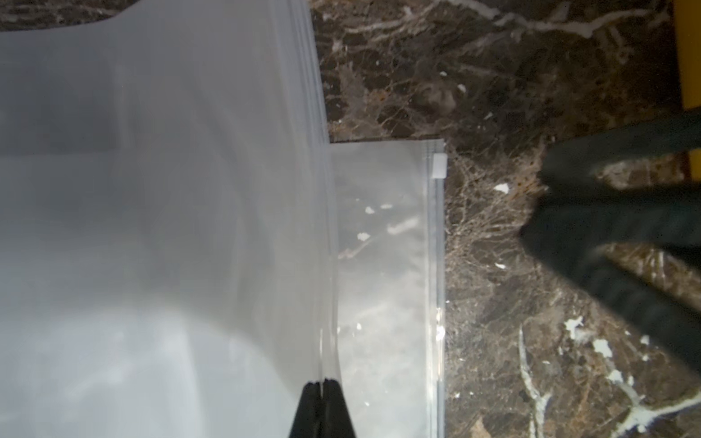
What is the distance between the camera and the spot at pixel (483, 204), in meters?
About 0.175 m

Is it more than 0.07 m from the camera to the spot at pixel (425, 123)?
Yes

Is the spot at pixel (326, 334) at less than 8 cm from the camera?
No

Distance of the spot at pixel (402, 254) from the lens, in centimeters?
About 16.7 cm

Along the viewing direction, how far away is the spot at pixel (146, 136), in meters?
About 0.135 m

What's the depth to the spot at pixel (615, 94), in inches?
About 7.4 in

